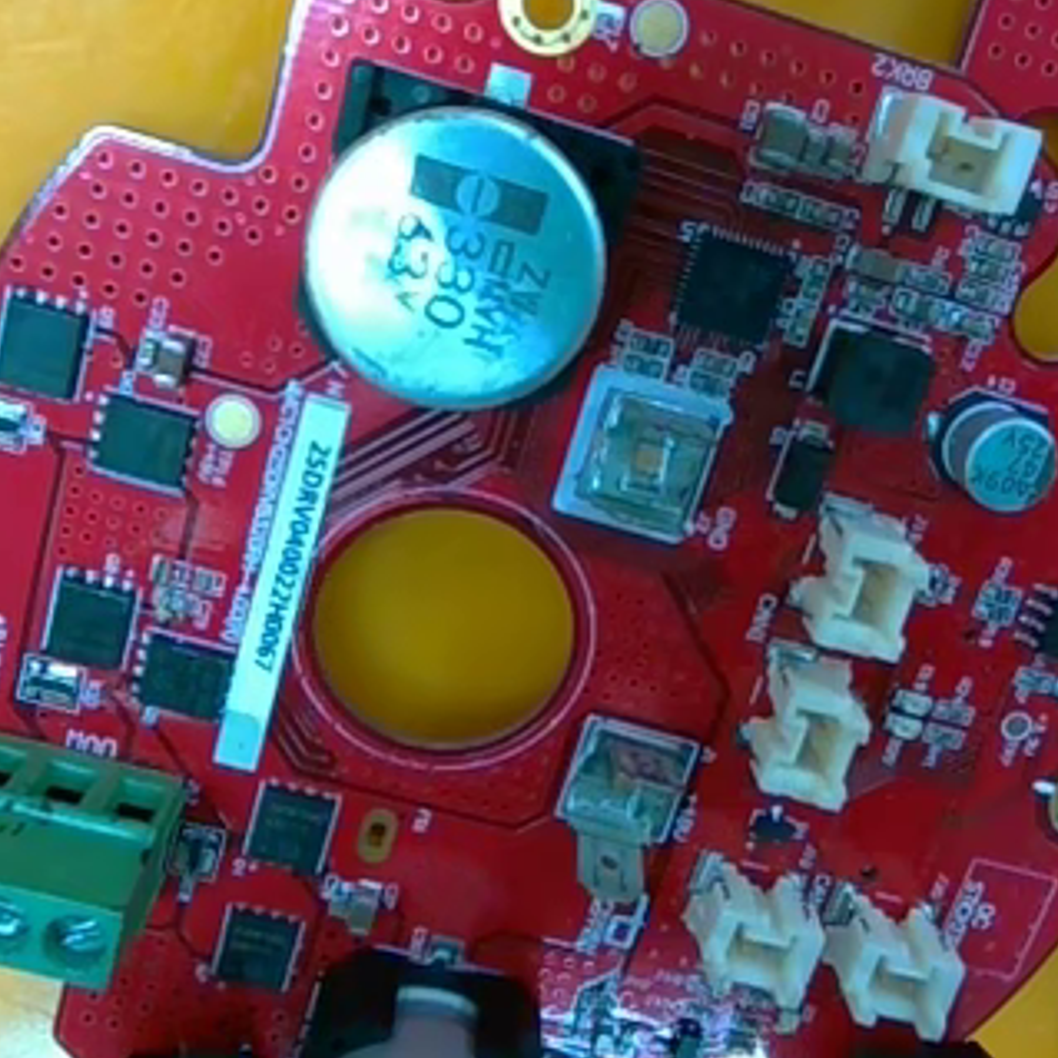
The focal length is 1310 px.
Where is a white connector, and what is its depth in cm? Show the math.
Position in the image: (910, 140)
Opposite edges: (870, 129), (1029, 176)
Size in the image = sqrt((1029 - 870)**2 + (176 - 129)**2) = 166 px
True size ~ 1.0 cm
Distance from the camera = focal length * true size / size in the image = 1310 * 1.0 / 166 = 7.9 cm
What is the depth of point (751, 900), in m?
0.095
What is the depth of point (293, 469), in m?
0.088
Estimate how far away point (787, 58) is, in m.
0.080
